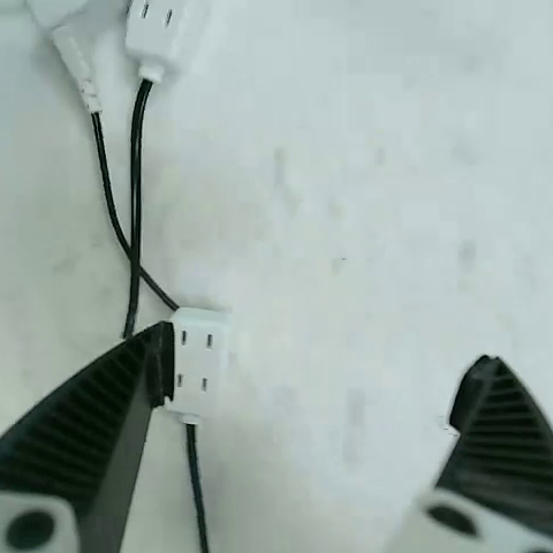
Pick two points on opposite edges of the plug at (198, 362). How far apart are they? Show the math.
Real span ~ 6.0 cm
Opposite edges: (196, 423), (201, 310)
Span in pixels = sqrt((201 - 196)**2 + (423 - 310)**2) = 113 px
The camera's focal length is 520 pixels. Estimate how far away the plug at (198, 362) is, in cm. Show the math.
Depth = focal length * real span / span in pixels = 520 * 6.0 / 113 = 27.6 cm
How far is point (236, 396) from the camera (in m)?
0.263
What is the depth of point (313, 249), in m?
0.246
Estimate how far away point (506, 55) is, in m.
0.215
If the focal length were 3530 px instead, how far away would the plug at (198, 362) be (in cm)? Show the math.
Depth = focal length * real span / span in pixels = 3530 * 6.0 / 113 = 187.4 cm
